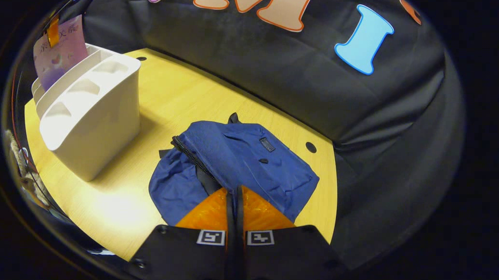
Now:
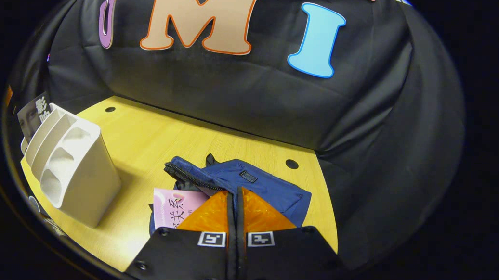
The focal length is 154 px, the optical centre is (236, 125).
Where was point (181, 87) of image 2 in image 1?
[223, 48]
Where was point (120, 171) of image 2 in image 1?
[141, 116]
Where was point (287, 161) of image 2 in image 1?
[307, 143]
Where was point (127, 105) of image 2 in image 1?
[160, 57]
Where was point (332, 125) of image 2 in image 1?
[356, 121]
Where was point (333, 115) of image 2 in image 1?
[360, 111]
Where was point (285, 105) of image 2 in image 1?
[320, 88]
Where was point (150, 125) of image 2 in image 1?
[181, 79]
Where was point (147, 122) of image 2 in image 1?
[178, 75]
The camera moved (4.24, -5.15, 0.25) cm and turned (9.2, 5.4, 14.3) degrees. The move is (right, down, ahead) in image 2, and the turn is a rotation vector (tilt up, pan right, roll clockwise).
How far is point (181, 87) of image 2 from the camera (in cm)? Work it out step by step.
Same point in image 1: (223, 48)
Lens distortion: too large to triangulate
Estimated depth ≈ 54.2 cm
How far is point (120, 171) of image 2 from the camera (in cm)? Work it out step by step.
Same point in image 1: (141, 116)
Lens distortion: too large to triangulate
Estimated depth ≈ 31.9 cm
